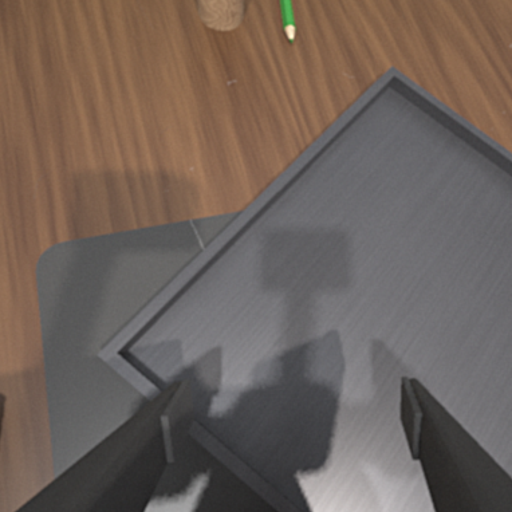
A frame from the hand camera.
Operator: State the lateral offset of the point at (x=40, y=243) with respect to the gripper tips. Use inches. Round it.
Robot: 5 inches left.
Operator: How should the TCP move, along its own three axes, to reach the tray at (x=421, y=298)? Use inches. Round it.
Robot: 2 inches right, then 0 inches up, then 3 inches forward.
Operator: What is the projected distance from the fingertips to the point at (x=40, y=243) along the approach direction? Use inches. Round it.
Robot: 3 inches.
